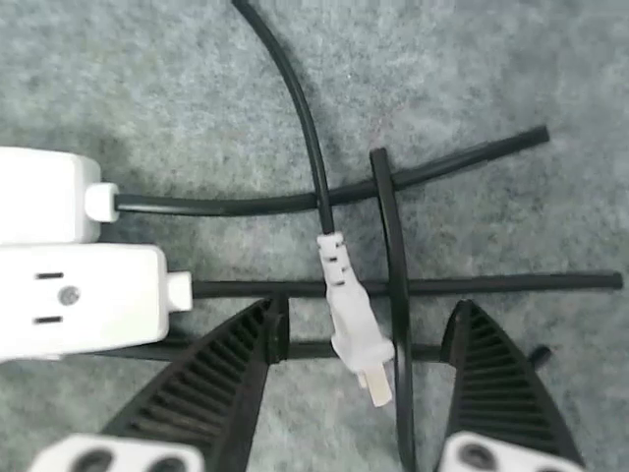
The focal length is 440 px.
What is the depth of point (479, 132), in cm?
14.0
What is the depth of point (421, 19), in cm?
13.8
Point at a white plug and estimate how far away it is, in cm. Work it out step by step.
Location: (359, 343)
Endpoints: (319, 251), (388, 401)
Span in the image = sqrt((388 - 319)^2 + (401 - 251)^2) = 165 px
Actual span ≈ 5.0 cm
Depth = focal length * actual span / span in the image = 440 * 5.0 / 165 = 13.3 cm
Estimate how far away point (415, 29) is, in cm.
13.8
